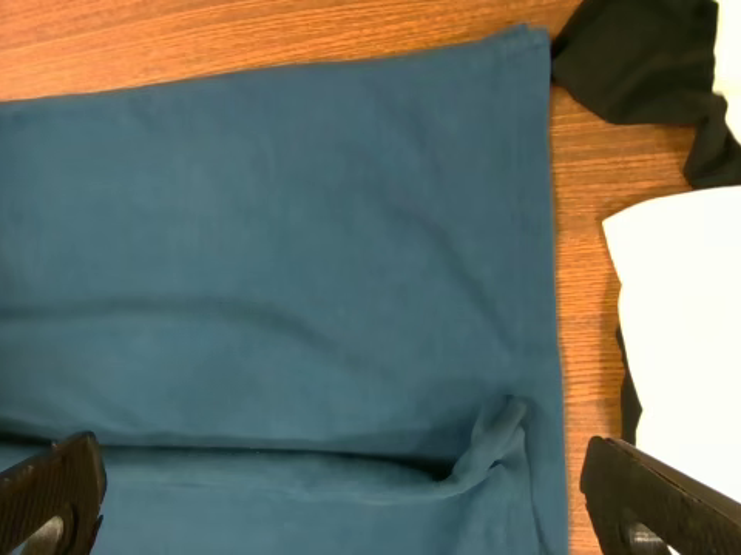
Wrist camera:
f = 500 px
**Please estimate how far the blue cloth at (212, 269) lies ahead of the gripper tips along its pointing axis. A rough figure will do.**
About 24 cm.

**Is the blue cloth to your left, gripper-wise?**
Yes.

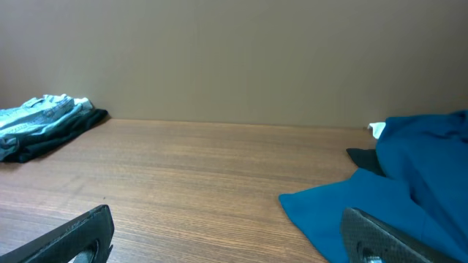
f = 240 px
**Please estimate how far the black garment at (364, 159) lies ahead of the gripper tips along its pointing axis. A rough figure will do.**
About 32 cm.

**Is the blue cloth at (417, 199) to your left, gripper-wise?**
No.

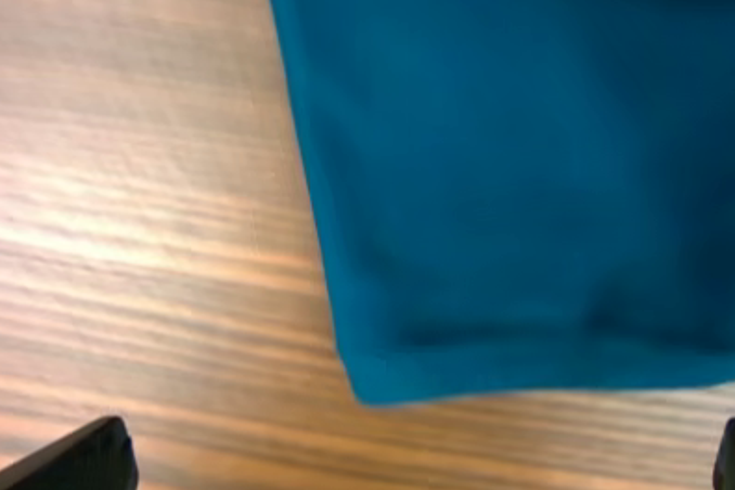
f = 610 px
**Please estimate how far the blue cloth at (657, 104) lies ahead of the gripper tips along its pointing axis. A rough figure will do.**
About 9 cm.

**Is the blue cloth to your left, gripper-wise?**
No.

